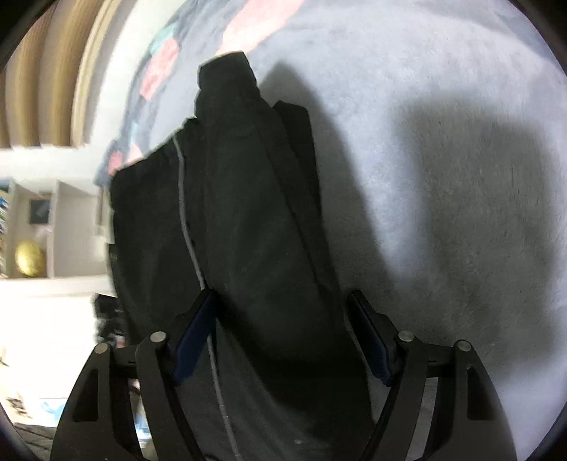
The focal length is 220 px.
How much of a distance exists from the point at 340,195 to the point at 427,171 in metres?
0.053

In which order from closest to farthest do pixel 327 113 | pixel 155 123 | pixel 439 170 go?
1. pixel 439 170
2. pixel 327 113
3. pixel 155 123

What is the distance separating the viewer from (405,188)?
3.89 inches

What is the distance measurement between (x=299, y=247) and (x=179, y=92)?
0.386 m

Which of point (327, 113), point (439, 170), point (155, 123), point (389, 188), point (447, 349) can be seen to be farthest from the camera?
point (155, 123)

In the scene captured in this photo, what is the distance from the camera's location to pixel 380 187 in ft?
0.355

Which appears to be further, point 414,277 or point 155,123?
point 155,123

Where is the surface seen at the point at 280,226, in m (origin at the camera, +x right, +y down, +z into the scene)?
(-0.001, -0.005, 0.098)

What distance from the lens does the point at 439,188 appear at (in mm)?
86

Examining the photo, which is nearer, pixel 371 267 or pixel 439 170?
pixel 439 170

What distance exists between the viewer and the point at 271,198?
100 millimetres

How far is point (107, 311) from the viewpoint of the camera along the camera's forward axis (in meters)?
0.352

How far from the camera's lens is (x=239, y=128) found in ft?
0.356

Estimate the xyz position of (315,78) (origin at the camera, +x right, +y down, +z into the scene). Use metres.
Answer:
(0.024, -0.118, 0.129)

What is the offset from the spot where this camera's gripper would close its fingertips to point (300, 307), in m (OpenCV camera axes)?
(0.007, -0.006, -0.037)

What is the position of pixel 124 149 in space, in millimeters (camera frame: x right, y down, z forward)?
(-599, -332, 612)

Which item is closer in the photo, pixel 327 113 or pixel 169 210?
pixel 327 113

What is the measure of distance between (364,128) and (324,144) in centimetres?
2.9

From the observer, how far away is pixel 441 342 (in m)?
0.085

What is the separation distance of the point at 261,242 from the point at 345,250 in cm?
5.2

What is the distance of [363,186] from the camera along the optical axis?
0.115 m

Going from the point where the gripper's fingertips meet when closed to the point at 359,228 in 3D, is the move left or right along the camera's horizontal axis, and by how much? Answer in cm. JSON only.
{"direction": "right", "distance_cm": 4.2}

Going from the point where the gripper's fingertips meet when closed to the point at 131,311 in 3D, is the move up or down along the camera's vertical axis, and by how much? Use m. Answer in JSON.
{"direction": "down", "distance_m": 0.035}

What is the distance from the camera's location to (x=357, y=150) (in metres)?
0.116

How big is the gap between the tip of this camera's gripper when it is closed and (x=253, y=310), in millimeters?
33

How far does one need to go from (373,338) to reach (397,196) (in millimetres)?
72

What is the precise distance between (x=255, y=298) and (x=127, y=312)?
16.2 centimetres
